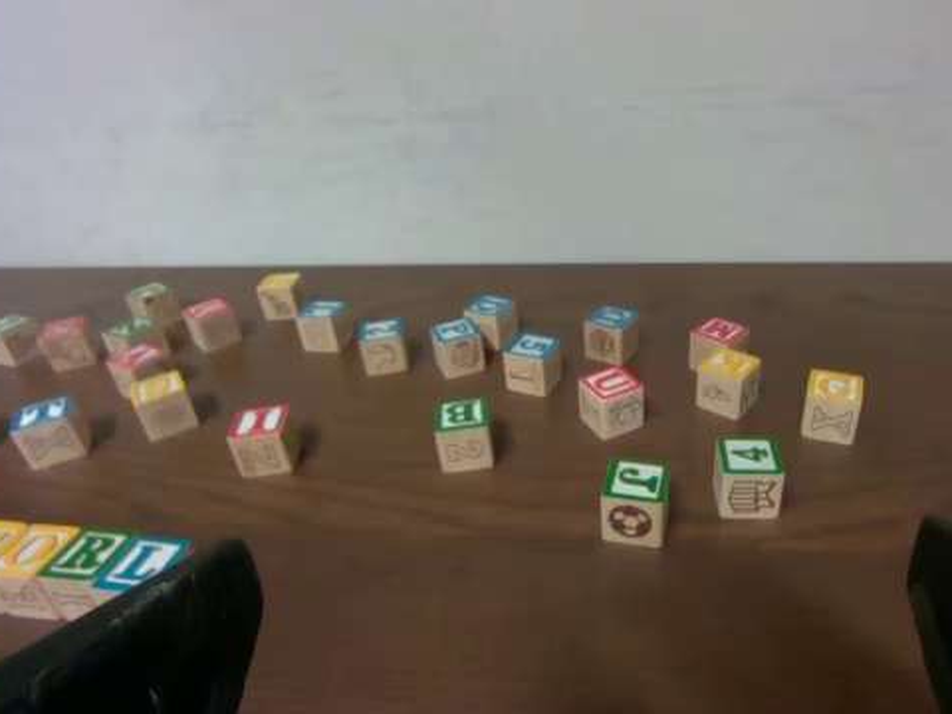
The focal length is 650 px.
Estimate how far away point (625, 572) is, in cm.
30.7
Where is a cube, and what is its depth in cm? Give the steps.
Pixel: (635, 492)
Endpoints: (630, 545), (638, 460)
Span in the image = √((638 − 630)² + (545 − 460)²) = 85 px
Real span ≈ 4.2 cm
Distance from the camera = focal length × real span / span in the image = 650 × 4.2 / 85 = 32.1 cm
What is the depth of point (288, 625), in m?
0.290
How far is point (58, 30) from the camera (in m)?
0.573
